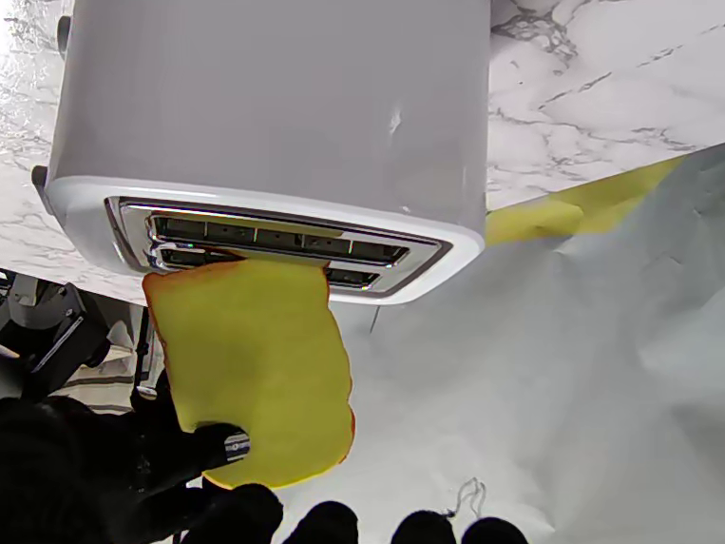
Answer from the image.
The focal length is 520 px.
Tell me by how much the spot at pixel (408, 329) is farther from the camera than the slice seen at (252, 361). about 61.8 cm
How far back from the lens is the spot at pixel (629, 312)? about 80.7 cm
From where the camera stands, is the spot at pixel (93, 282) or the spot at pixel (289, 226) closer? the spot at pixel (289, 226)
Distance between the spot at pixel (629, 312) and the slice seen at (252, 361) please about 67.9 cm
Please tell me the depth of the spot at pixel (47, 271) as seen from the camera. about 82.7 cm
Less than 200 cm from the camera: is that where the spot at pixel (651, 224) is? yes
